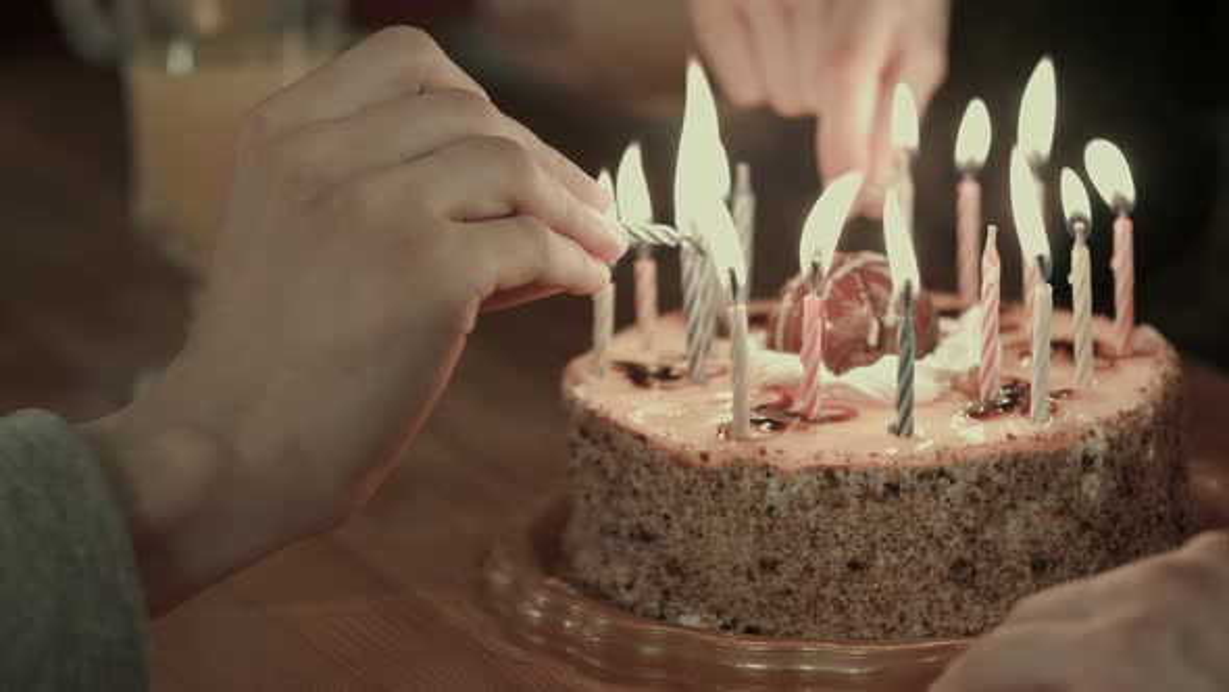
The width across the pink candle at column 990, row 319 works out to 0.4 cm.
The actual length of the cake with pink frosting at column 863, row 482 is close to 17.0 cm.
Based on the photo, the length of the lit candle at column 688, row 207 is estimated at 9.3 cm.
